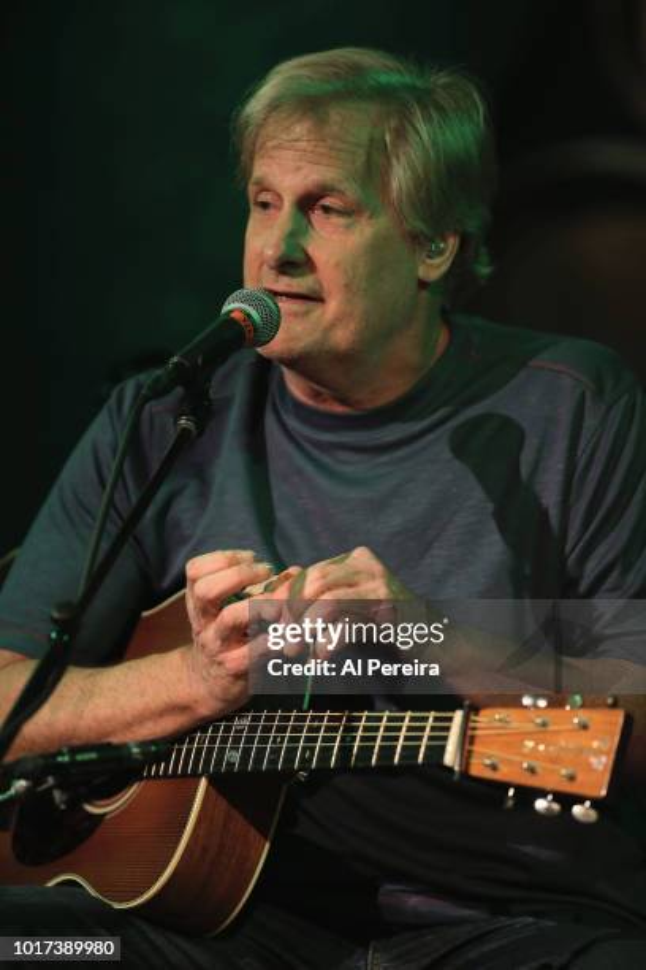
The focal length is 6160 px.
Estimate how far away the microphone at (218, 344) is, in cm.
495.0
